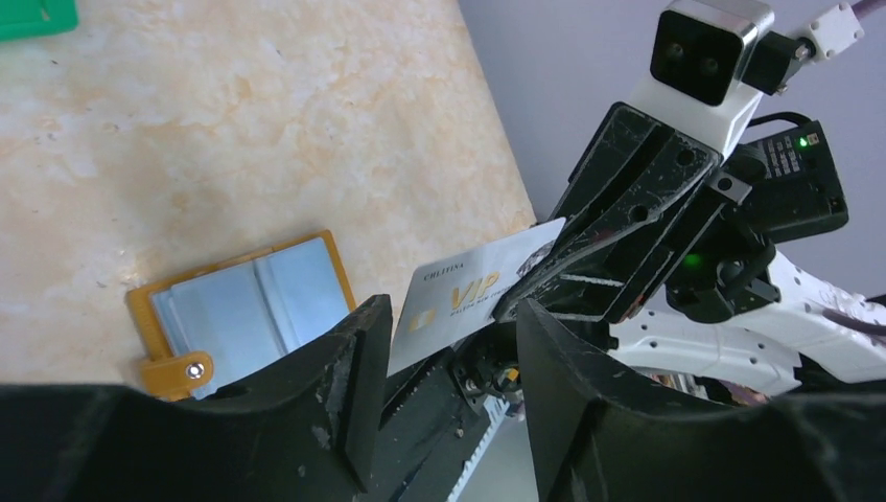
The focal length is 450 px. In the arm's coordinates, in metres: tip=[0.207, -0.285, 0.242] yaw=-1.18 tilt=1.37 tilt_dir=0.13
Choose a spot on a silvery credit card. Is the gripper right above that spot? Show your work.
Silvery credit card: at (460, 284)
Spot straight below the gripper: (422, 315)
Gap right in the picture ~ 0.010 m
Gap up in the picture ~ 0.011 m
Picture right, in the arm's axes = (cos(yaw), sin(yaw)) = (cos(-1.18), sin(-1.18)) = (0.381, -0.925)
Picture up, in the arm's axes = (-sin(yaw), cos(yaw)) = (0.925, 0.381)
Move = gap right * picture right + gap up * picture up = 0.010 * (0.381, -0.925) + 0.011 * (0.925, 0.381) = (0.014, -0.005) m
New position = tip + move = (0.207, -0.285) + (0.014, -0.005) = (0.221, -0.290) m
Distance to move = sqrt(0.014**2 + (-0.005)**2) = 0.015 m
Lined up (within 0.02 m)? 0.015 < 0.02, so yes
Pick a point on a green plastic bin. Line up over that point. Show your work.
Green plastic bin: at (44, 23)
Spot straight below the gripper: (422, 315)
Gap right in the picture ~ -0.110 m
Gap up in the picture ~ 0.161 m
Picture right, in the arm's axes = (cos(yaw), sin(yaw)) = (cos(-1.18), sin(-1.18)) = (0.381, -0.925)
Picture up, in the arm's axes = (-sin(yaw), cos(yaw)) = (0.925, 0.381)
Move = gap right * picture right + gap up * picture up = -0.110 * (0.381, -0.925) + 0.161 * (0.925, 0.381) = (0.107, 0.163) m
New position = tip + move = (0.207, -0.285) + (0.107, 0.163) = (0.314, -0.122) m
Distance to move = sqrt(0.107**2 + 0.163**2) = 0.195 m
Lined up already (within 0.02 m)? 0.195 >= 0.02, so no
